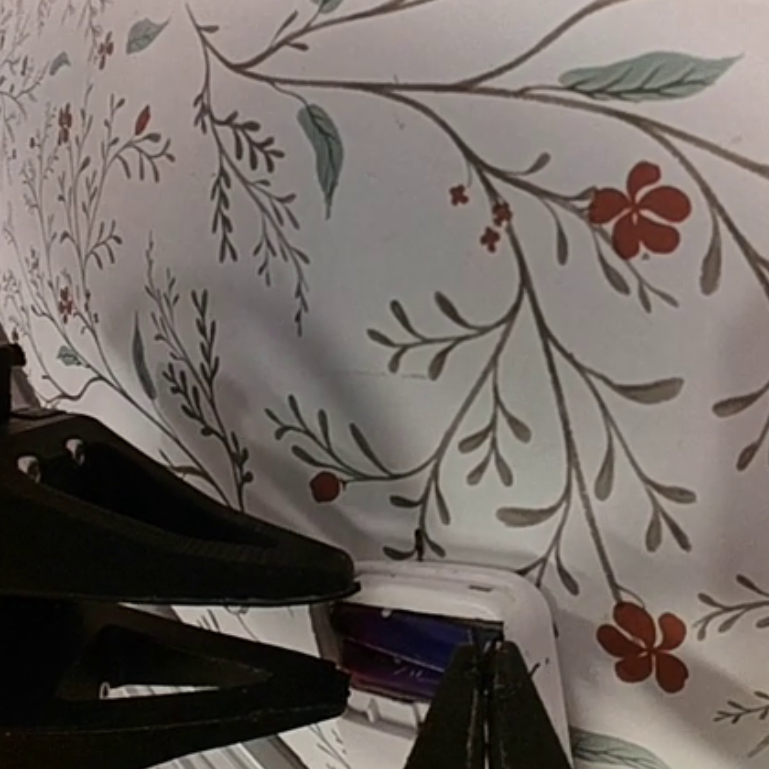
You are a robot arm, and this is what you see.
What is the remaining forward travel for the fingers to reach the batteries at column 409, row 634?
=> 1.4 centimeters
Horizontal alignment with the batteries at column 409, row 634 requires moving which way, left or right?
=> left
